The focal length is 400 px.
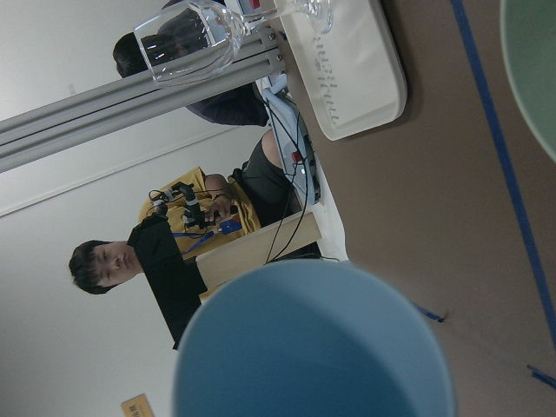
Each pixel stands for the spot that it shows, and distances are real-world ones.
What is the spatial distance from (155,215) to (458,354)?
0.976 metres

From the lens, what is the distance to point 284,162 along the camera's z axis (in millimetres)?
1229

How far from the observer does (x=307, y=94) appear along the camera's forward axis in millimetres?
590

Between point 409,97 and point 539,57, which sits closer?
point 539,57

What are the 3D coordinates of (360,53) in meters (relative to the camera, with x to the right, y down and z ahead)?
(0.081, -0.155, 0.399)

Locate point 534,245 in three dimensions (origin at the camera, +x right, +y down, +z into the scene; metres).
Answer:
(0.180, 0.024, 0.283)

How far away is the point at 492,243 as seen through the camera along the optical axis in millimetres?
327

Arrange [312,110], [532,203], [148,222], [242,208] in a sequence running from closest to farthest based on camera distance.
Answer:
[532,203] → [312,110] → [148,222] → [242,208]

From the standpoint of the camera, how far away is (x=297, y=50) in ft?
1.757

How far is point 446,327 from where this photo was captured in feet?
1.516

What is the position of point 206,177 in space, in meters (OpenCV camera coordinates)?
(-0.308, -0.142, 1.729)

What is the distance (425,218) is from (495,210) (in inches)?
4.19

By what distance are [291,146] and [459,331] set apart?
737 mm

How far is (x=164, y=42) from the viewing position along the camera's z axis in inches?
15.49

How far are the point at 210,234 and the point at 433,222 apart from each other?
135.7cm

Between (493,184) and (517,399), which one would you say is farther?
(517,399)

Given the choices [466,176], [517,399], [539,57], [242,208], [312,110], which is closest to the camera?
[539,57]

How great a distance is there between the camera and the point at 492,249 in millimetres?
330

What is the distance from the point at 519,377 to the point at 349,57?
34.9 cm

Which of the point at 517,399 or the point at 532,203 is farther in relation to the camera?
the point at 517,399

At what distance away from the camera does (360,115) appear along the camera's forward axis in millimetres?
452

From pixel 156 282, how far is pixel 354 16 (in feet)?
3.326

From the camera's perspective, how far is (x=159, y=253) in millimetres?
1208
